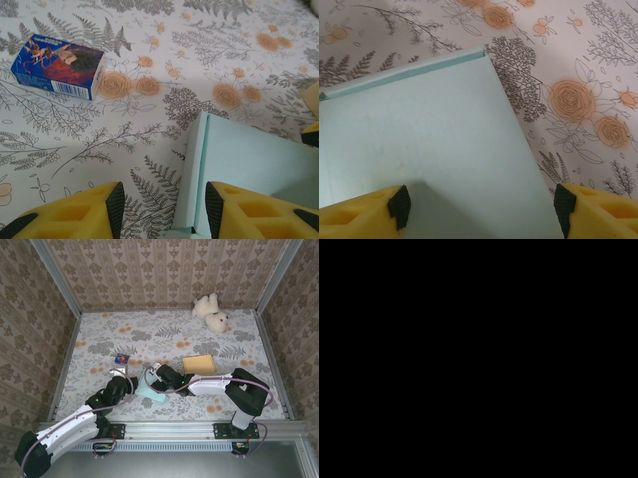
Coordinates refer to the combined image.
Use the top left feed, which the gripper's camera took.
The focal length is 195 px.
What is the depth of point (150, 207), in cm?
17.2
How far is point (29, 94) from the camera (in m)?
0.195
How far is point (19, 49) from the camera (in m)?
0.218
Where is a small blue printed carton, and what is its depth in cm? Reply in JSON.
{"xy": [57, 67], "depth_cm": 18.5}
